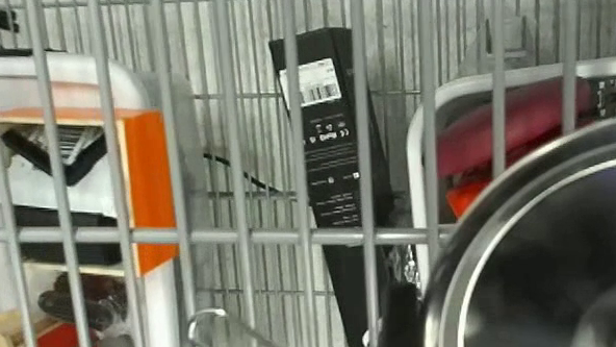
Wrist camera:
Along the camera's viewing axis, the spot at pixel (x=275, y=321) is 924 millimetres out.
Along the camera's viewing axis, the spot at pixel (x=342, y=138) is 710 millimetres out.
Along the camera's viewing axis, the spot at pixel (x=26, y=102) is 740 millimetres out.
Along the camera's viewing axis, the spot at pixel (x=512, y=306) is 169 millimetres out.
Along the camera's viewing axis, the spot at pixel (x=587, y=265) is 162 millimetres out.
